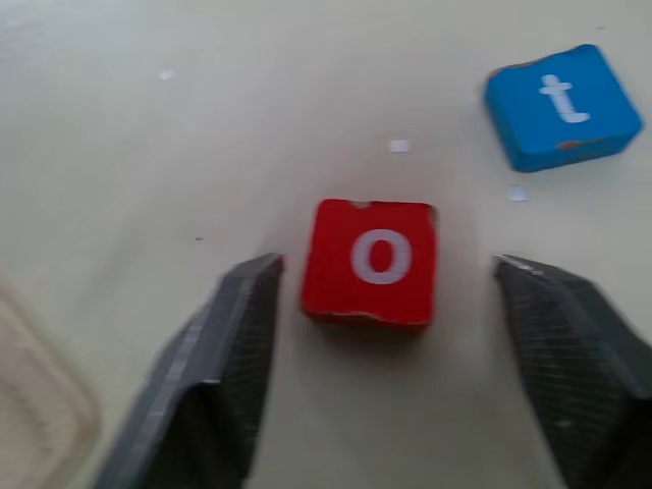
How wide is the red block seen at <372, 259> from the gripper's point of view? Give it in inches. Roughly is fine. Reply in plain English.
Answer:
It measures about 1 in.
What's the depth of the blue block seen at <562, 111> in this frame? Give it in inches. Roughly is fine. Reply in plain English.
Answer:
The camera is 4 in from the blue block seen at <562, 111>.
